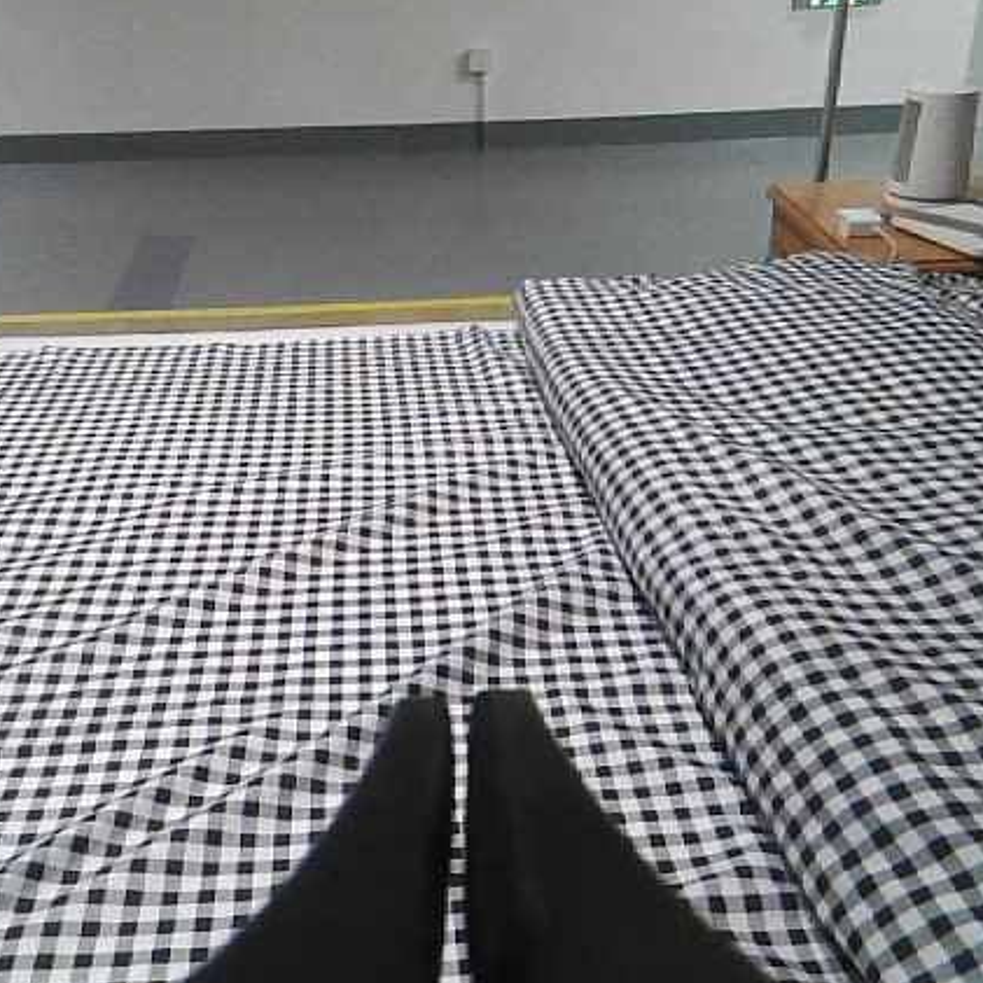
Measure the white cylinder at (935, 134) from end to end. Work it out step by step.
True size ≈ 17.9 cm
Edge pixels: (926, 199), (942, 86)
Apparent size = √((942 − 926)² + (199 − 86)²) = 114 px
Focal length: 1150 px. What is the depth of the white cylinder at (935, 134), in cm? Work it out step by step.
Distance = focal length × true size / apparent size = 1150 × 17.9 / 114 = 180.6 cm
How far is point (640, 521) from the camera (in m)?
0.94
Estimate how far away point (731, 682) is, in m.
0.76
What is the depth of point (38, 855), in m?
0.69
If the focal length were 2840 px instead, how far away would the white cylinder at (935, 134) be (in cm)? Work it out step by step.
Distance = focal length × true size / apparent size = 2840 × 17.9 / 114 = 445.9 cm
